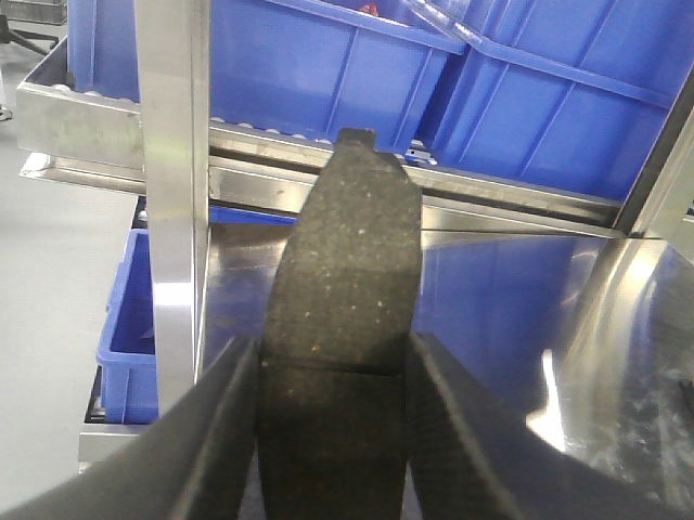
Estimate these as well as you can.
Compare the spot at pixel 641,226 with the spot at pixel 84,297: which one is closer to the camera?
The spot at pixel 641,226
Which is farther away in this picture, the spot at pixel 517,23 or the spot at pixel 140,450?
The spot at pixel 517,23
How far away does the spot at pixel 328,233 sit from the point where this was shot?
0.119 m
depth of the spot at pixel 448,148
0.725 m
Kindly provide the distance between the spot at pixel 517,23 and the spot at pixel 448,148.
0.170 m
